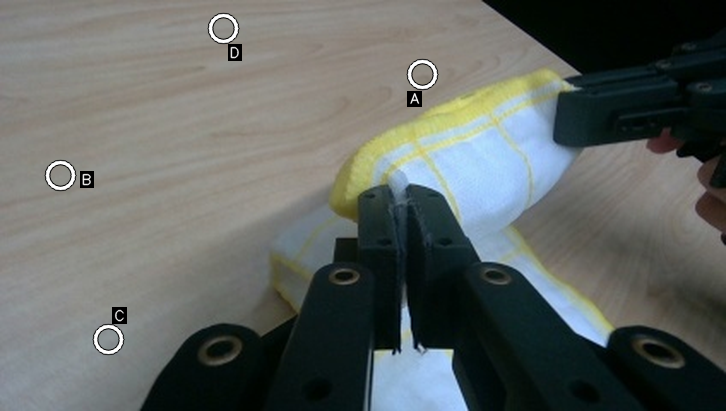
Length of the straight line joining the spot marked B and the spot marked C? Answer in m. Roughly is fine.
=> 0.08 metres
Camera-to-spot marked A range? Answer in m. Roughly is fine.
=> 0.31 metres
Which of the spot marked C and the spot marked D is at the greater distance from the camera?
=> The spot marked D
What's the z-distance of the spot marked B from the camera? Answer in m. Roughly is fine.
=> 0.16 metres
